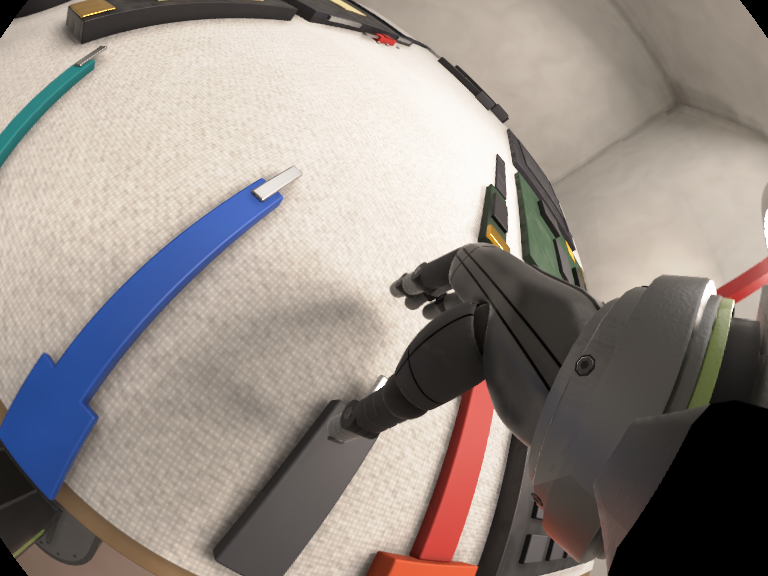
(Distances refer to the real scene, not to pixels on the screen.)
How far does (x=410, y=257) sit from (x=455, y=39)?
119.96 inches

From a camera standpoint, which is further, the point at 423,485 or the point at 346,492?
the point at 423,485

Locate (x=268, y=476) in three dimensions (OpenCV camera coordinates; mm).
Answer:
(-62, 101, 115)

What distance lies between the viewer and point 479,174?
53.3 centimetres

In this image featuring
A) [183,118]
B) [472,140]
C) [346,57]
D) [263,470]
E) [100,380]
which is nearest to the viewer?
[100,380]

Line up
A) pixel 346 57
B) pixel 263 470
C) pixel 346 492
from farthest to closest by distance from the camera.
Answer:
pixel 346 57 > pixel 346 492 > pixel 263 470

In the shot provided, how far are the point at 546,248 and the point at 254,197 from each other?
638 mm

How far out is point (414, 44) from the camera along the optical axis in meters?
1.18

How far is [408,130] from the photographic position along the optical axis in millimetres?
401

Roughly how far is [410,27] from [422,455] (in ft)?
10.97

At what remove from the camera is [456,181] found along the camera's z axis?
0.42m

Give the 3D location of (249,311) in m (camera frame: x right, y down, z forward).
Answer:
(-0.079, 0.014, 0.148)

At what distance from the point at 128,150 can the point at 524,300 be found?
250 millimetres

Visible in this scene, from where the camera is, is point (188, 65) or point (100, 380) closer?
point (100, 380)

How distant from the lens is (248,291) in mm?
153

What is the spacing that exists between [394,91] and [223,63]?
0.36 m

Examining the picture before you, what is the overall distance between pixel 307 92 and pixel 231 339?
0.31 metres

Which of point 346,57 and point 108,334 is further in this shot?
point 346,57

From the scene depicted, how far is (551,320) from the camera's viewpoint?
54 mm

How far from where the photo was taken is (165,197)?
0.13 m

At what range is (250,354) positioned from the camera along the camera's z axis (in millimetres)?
139

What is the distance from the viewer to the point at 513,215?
1.863ft

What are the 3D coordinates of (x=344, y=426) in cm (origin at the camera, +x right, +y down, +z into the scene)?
(-1.6, 5.7, 10.4)
